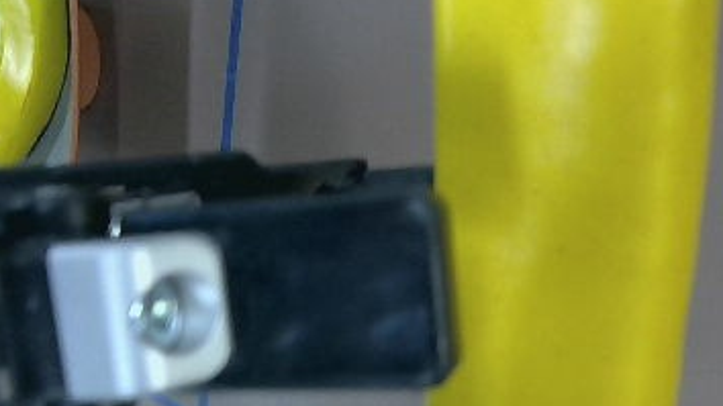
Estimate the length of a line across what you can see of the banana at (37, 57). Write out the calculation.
Actual span ~ 4.6 cm
Endpoints: (3, 51), (65, 63)
Span in the image = sqrt((65 - 3)**2 + (63 - 51)**2) = 63 px
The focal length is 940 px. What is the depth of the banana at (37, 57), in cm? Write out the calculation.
Distance from the camera = focal length * actual span / span in the image = 940 * 4.6 / 63 = 68.6 cm
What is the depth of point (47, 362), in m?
0.099
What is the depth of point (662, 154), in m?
0.117
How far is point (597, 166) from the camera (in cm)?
11.8
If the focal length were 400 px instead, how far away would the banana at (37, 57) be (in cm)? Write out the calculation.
Distance from the camera = focal length * actual span / span in the image = 400 * 4.6 / 63 = 29.2 cm
